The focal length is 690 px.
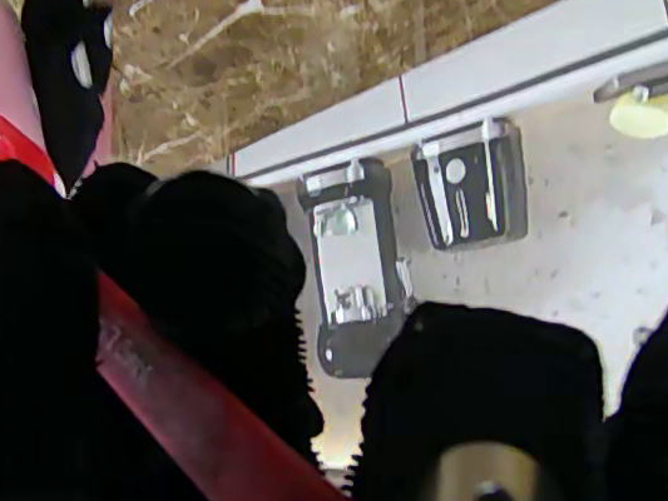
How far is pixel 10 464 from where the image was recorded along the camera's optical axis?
0.059 m

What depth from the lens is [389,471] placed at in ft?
0.209

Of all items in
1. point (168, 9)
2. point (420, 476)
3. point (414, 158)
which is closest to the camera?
point (420, 476)

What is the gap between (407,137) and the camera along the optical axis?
27.77 inches

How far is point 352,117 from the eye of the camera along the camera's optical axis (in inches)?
27.95

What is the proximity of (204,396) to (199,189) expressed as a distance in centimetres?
2.8

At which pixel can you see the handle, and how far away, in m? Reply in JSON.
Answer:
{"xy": [224, 444], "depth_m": 0.074}

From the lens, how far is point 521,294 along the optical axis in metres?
0.620

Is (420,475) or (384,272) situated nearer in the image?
(420,475)

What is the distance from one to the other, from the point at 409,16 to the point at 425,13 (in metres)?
0.012

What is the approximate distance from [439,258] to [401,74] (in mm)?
178

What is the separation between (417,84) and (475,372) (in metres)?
0.605

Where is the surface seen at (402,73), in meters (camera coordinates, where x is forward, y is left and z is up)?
(0.620, -0.057, 0.156)

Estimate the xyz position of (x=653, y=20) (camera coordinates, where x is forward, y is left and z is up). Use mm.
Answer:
(529, -224, 165)

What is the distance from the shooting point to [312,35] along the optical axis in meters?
0.524

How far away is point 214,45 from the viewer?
1.691 ft

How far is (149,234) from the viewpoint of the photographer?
87 mm

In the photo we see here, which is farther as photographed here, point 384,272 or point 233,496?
point 384,272
